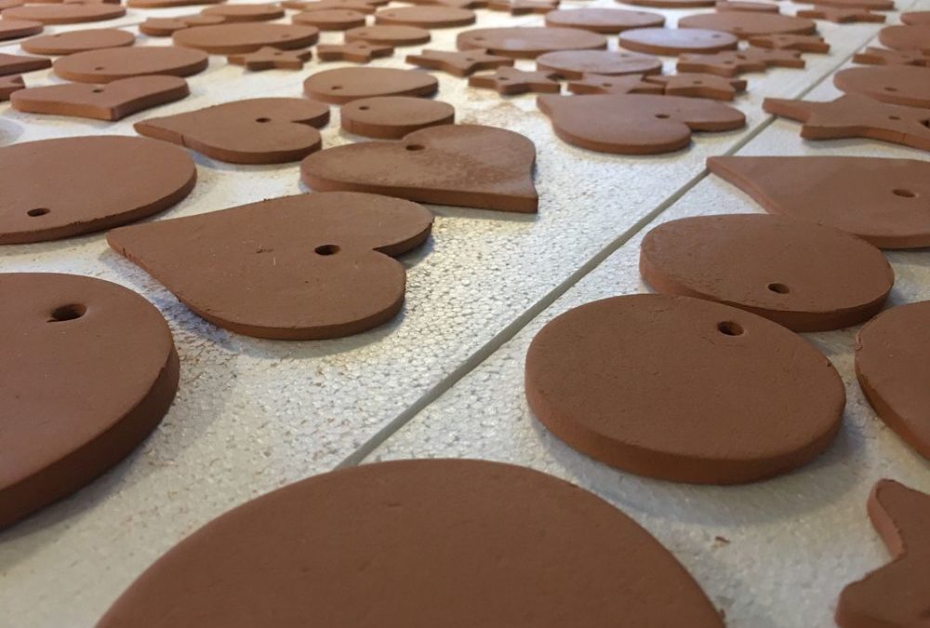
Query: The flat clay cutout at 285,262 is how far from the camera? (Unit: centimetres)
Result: It's about 29.7 centimetres away.
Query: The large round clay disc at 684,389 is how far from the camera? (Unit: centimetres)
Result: It's about 24.8 centimetres away.
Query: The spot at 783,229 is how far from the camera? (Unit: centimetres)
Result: It's about 31.7 centimetres away.
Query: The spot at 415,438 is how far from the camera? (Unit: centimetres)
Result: It's about 25.0 centimetres away.
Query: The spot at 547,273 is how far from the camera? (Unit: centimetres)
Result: It's about 31.1 centimetres away.
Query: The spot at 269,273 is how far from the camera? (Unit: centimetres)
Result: It's about 29.2 centimetres away.
